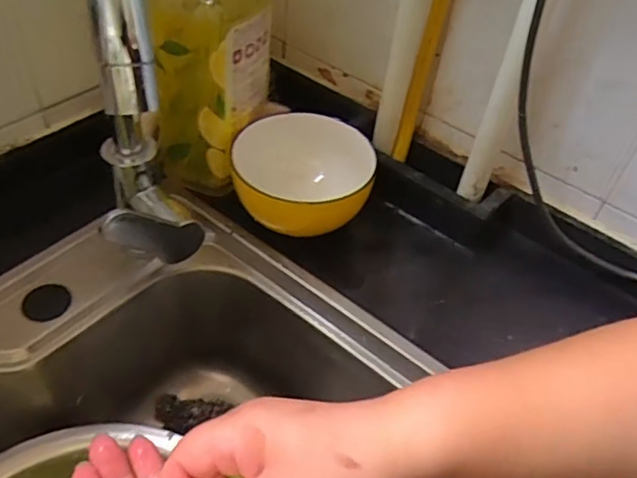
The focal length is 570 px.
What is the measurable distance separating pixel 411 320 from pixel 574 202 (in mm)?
199

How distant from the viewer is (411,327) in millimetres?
508

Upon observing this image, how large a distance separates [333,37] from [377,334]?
1.121 feet

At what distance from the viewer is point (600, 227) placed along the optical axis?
1.792 ft

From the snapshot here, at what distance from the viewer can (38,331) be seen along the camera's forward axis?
47.7cm

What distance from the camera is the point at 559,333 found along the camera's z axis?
0.509m

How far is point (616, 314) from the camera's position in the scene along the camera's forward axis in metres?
0.521

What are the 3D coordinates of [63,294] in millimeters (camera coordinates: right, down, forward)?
(-221, 48, 496)

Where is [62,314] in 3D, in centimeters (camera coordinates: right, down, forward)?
(-21.8, 6.4, 48.8)

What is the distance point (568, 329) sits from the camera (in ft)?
1.672

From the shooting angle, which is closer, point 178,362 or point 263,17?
point 263,17

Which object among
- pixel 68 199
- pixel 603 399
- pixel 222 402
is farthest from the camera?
pixel 222 402

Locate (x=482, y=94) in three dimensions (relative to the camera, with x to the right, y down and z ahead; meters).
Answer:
(0.167, -0.148, 0.587)

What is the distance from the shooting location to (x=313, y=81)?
69.3cm

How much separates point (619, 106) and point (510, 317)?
201mm

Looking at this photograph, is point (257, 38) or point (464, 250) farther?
point (464, 250)

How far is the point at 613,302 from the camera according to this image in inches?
20.81

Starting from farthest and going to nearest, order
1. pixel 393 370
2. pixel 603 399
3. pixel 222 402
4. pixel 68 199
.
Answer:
pixel 222 402
pixel 68 199
pixel 393 370
pixel 603 399

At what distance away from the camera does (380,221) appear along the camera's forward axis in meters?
0.597

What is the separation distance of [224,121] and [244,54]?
0.062 metres

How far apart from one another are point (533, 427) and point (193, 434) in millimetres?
157

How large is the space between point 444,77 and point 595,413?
39.4cm

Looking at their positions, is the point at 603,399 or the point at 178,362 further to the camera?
the point at 178,362
